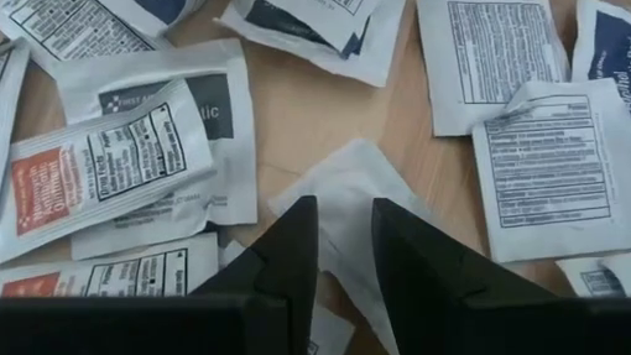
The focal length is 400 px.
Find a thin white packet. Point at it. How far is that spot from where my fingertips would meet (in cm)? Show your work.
Where the fingertips would meet: pixel (345, 213), depth: about 10.9 cm
Thin white packet: pixel (97, 168), depth: about 10.6 cm
Forward = object depth - fingertip depth = 10.6 - 10.9 = -0.3 cm
Right of the fingertips: about -6.6 cm
Down from the fingertips: about -1.2 cm
Distance = sqrt(forward^2 + right^2 + down^2) = sqrt((-0.3)^2 + (-6.6)^2 + (-1.2)^2) = 6.7 cm
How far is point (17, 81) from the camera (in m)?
0.113
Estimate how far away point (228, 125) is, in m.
0.111
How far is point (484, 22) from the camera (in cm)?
12.7
